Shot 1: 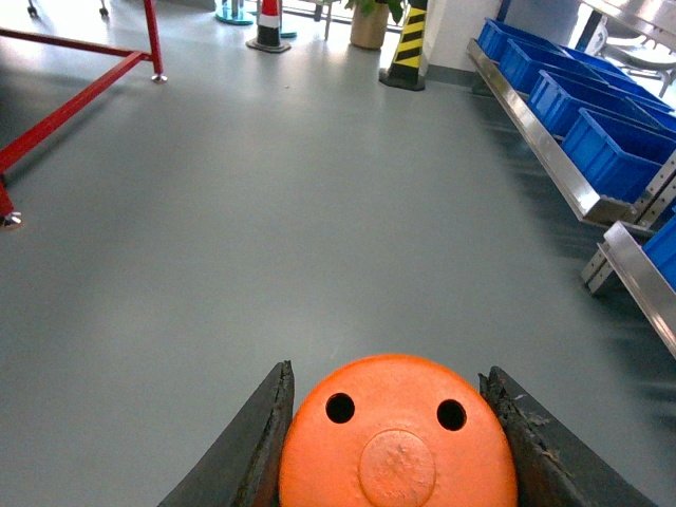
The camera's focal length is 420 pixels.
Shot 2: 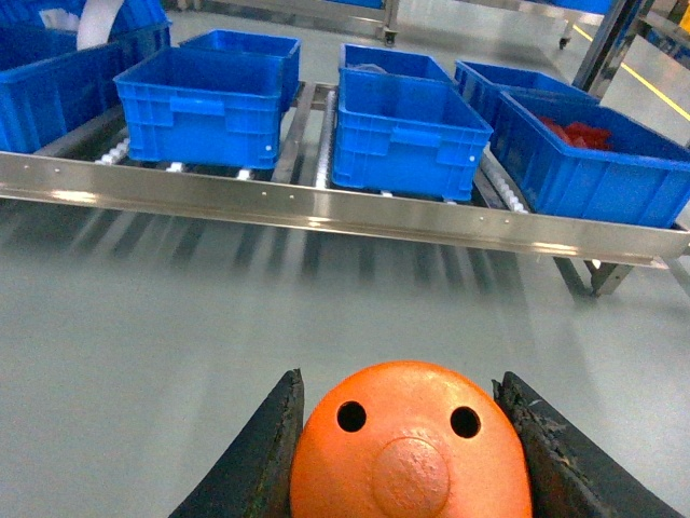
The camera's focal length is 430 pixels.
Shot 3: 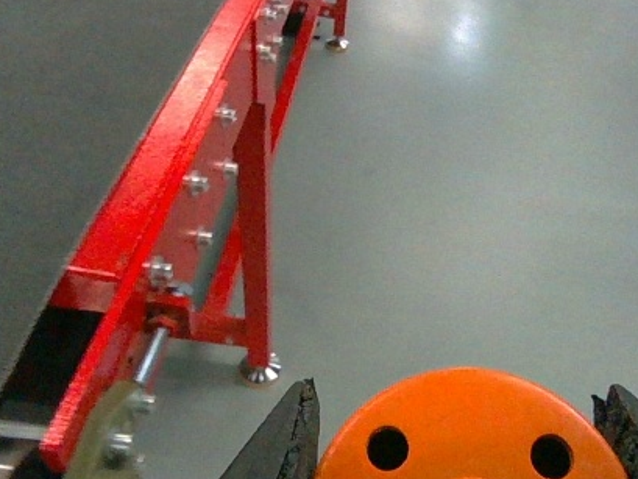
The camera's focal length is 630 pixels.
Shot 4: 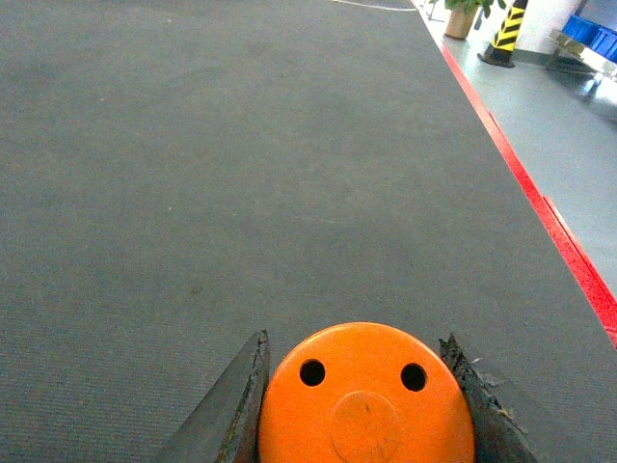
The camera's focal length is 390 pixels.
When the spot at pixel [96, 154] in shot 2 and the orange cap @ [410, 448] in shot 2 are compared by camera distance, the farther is the spot at pixel [96, 154] in shot 2.
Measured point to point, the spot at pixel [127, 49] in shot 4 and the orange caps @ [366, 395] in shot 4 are 792 mm apart.
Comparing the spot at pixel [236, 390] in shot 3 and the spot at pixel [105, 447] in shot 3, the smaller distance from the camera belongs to the spot at pixel [105, 447] in shot 3.
